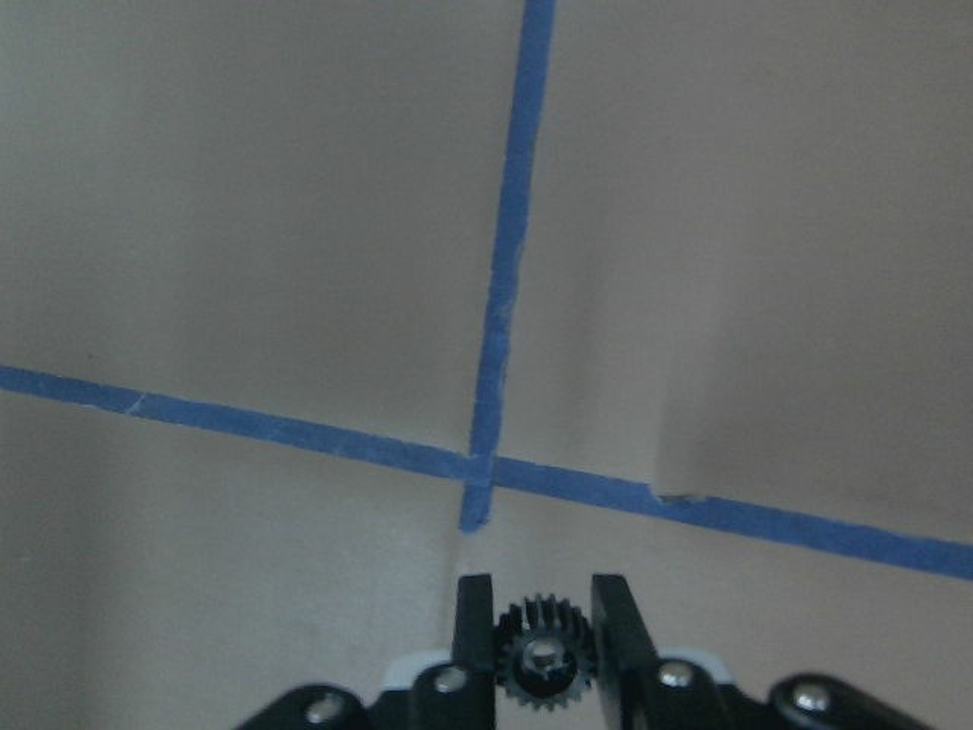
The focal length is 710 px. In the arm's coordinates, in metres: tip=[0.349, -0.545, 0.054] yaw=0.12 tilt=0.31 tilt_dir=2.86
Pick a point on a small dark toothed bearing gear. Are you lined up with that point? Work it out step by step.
Small dark toothed bearing gear: at (545, 645)
Spot straight below the gripper: (541, 619)
Offset right in the picture ≈ 0.003 m
Offset up in the picture ≈ -0.001 m
Picture right, in the arm's axes = (cos(yaw), sin(yaw)) = (cos(0.12), sin(0.12)) = (0.993, 0.120)
Picture up, in the arm's axes = (-sin(yaw), cos(yaw)) = (-0.120, 0.993)
Move = offset right * picture right + offset up * picture up = 0.003 * (0.993, 0.120) + (-0.001) * (-0.120, 0.993) = (0.003, -0.001) m
Target = tip + move = (0.349, -0.545) + (0.003, -0.001) = (0.352, -0.546) m
Length of the move = sqrt(0.003^2 + (-0.001)^2) = 0.003 m
Lined up (within 0.02 m)? 0.003 < 0.02, so yes
